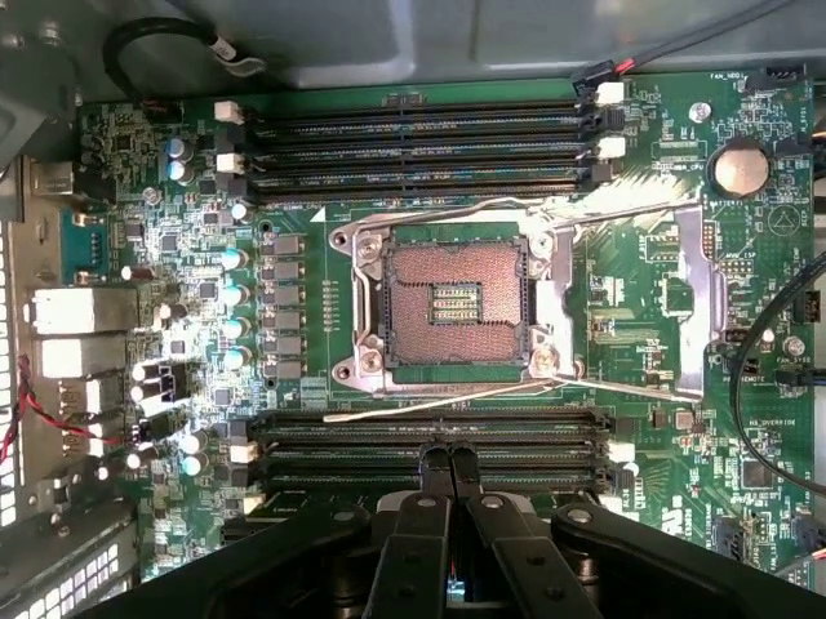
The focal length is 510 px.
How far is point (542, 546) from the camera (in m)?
0.088
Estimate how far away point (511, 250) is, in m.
0.207
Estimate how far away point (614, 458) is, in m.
0.192
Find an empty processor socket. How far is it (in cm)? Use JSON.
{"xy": [452, 303], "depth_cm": 21.0}
